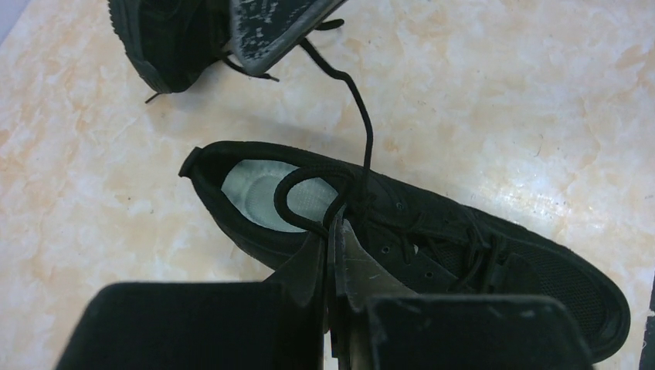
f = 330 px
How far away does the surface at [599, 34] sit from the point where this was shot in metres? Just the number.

0.290

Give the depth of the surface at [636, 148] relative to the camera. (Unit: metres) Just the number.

0.260

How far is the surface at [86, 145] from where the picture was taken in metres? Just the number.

0.346

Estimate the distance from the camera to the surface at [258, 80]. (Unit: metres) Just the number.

0.333

